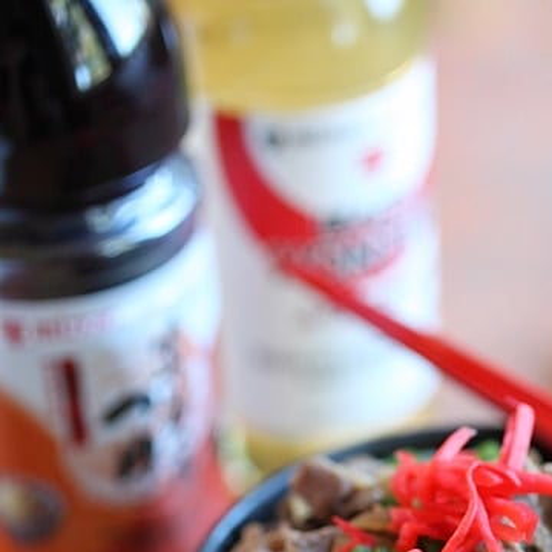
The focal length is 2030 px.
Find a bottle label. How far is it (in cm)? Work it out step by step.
Position in the image: (335, 230)
Edges: (307, 439), (347, 101)
Size in the image = √((347 - 307)² + (439 - 101)²) = 340 px
Physical size ≈ 9.6 cm
Distance from the camera = focal length × physical size / size in the image = 2030 × 9.6 / 340 = 57.3 cm
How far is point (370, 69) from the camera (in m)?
0.568
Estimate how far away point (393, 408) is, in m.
0.606
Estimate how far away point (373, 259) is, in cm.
58.0
